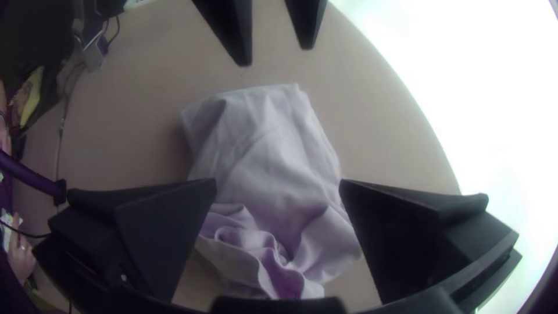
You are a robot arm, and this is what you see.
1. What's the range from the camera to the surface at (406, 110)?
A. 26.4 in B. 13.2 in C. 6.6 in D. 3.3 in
B. 13.2 in
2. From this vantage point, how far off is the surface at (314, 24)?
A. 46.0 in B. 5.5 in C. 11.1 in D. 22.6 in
B. 5.5 in
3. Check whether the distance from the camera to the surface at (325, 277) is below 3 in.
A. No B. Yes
A. No
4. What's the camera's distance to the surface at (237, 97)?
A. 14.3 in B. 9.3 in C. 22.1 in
B. 9.3 in
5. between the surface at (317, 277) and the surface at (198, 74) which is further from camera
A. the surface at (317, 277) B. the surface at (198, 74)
B. the surface at (198, 74)
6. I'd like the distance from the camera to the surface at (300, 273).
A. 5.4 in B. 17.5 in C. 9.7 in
A. 5.4 in
